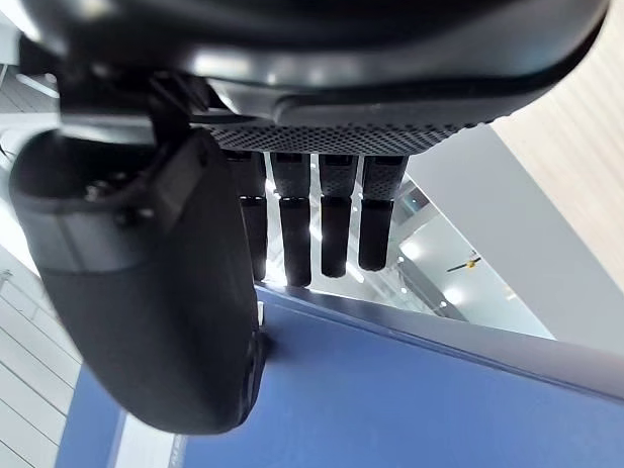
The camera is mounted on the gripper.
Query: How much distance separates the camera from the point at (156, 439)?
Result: I'd say 134 millimetres.
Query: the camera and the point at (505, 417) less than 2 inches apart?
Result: no
